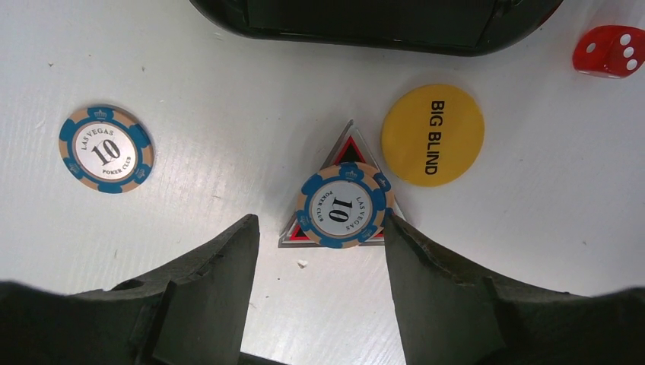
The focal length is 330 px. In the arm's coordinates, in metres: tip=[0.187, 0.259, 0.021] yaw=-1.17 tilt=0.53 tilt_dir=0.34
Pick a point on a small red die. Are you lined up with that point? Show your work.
Small red die: pixel (608, 50)
Going straight down, the gripper lands at: (321, 219)
Error right in the image ~ 0.115 m
Error up in the image ~ 0.072 m
Image right, in the arm's axes = (cos(yaw), sin(yaw)) = (cos(-1.17), sin(-1.17)) = (0.390, -0.921)
Image up, in the arm's axes = (-sin(yaw), cos(yaw)) = (0.921, 0.390)
Move = error right * image right + error up * image up = 0.115 * (0.390, -0.921) + 0.072 * (0.921, 0.390) = (0.111, -0.078) m
Goal = tip + move = (0.187, 0.259) + (0.111, -0.078) = (0.298, 0.181) m
Distance to move = sqrt(0.111**2 + (-0.078)**2) = 0.136 m
Lined up (within 0.02 m)? 0.136 >= 0.02, so no
